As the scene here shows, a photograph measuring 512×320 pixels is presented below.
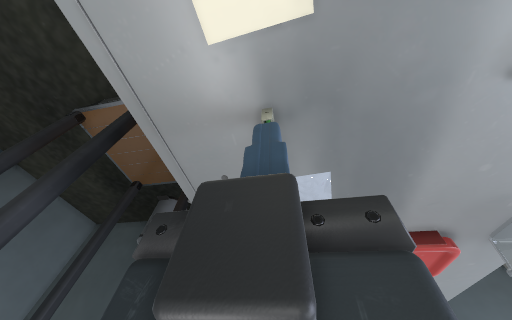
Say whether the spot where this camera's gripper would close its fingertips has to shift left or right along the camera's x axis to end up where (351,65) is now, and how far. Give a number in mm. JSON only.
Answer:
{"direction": "right", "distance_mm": 66}

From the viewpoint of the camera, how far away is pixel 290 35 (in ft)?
0.463

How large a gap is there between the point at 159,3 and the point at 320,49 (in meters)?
0.121

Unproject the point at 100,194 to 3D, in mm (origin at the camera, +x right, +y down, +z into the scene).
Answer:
(-1340, 297, 1626)

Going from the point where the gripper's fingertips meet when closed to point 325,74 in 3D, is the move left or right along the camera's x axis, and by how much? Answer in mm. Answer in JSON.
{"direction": "right", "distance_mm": 47}

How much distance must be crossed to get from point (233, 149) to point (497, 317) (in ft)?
5.289

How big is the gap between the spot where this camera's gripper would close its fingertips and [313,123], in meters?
0.058

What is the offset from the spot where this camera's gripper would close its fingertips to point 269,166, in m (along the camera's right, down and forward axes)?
(-0.003, 0.023, -0.050)

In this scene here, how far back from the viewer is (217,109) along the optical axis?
183mm

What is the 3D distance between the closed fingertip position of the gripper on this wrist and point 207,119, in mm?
72

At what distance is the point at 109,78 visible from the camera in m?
0.172

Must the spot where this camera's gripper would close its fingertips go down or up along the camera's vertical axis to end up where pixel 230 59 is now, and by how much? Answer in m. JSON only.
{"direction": "up", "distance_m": 0.063}

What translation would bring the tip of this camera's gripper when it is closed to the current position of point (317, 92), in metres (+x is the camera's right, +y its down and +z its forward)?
(0.044, -0.041, 0.010)

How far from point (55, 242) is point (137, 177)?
116.7cm

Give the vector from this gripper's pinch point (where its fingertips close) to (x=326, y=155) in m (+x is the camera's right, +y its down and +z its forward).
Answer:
(0.068, 0.014, 0.054)

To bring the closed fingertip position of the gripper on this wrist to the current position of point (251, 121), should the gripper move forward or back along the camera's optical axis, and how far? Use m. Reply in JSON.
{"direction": "forward", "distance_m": 0.033}

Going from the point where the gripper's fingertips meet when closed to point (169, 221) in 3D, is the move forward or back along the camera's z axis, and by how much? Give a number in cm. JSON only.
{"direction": "back", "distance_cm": 7.8}

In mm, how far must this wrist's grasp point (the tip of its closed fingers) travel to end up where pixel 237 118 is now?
48

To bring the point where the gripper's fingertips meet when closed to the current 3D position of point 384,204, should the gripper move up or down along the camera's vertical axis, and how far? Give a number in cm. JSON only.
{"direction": "down", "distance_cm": 3.4}

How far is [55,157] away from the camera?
1369 mm
